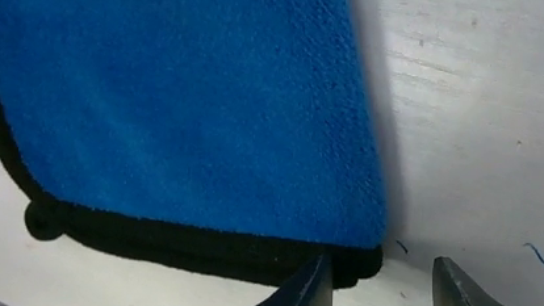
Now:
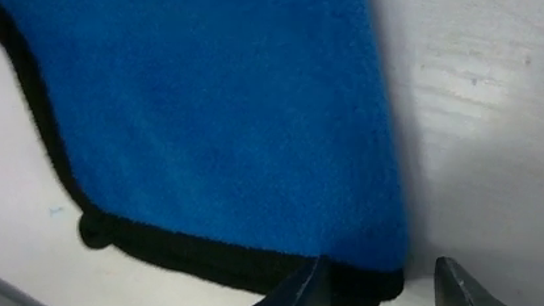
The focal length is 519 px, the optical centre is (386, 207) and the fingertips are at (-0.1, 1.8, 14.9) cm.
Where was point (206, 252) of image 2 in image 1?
[175, 238]
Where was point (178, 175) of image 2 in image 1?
[141, 158]
